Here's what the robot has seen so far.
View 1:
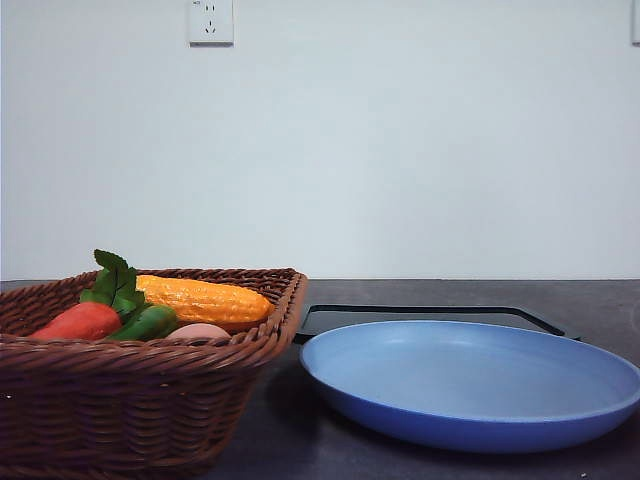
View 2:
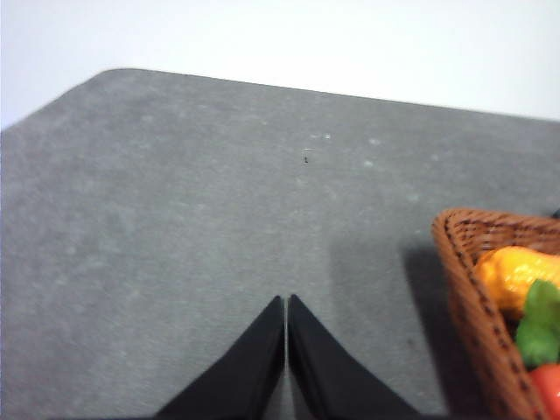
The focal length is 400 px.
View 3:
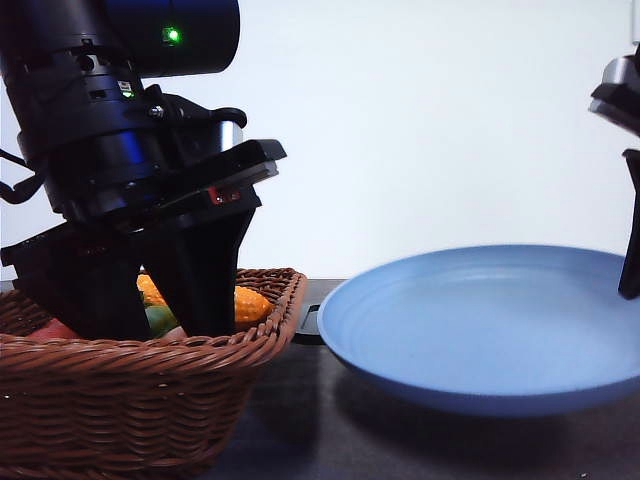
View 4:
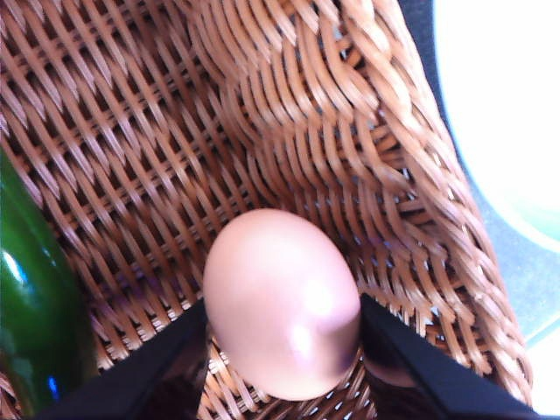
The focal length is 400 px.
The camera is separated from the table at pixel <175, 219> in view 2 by 353 millimeters.
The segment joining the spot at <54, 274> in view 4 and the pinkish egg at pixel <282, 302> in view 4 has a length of 59 millimeters.
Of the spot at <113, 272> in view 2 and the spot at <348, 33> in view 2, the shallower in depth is the spot at <113, 272> in view 2.
